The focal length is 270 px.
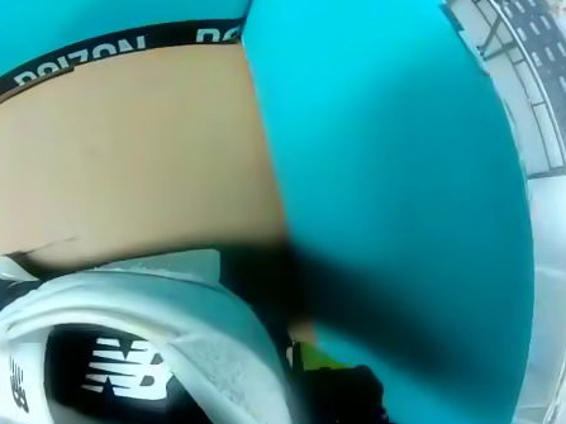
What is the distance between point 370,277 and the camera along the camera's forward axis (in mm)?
106

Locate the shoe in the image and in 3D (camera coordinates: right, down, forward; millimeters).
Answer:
[99,366], at (-81, 64, 81)

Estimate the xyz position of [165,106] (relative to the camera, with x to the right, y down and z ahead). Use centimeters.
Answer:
(-7.9, -7.4, 16.1)

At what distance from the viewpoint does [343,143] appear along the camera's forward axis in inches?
4.14

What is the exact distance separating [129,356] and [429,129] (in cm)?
13.5

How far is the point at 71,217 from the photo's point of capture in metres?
0.133

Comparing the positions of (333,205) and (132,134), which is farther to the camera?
(132,134)

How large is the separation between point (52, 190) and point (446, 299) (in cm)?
21.7

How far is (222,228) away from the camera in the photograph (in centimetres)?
16.5

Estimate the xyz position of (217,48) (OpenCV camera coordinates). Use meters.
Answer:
(-0.050, -0.130, 0.178)

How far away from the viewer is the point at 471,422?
53 millimetres

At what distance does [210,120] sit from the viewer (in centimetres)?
17.0

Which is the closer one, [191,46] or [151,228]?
[151,228]

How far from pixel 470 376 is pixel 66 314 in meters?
0.132

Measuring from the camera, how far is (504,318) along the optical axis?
0.158 feet

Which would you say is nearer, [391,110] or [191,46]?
[391,110]

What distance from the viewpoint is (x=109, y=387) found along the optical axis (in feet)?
0.262

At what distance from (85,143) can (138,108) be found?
0.143 ft
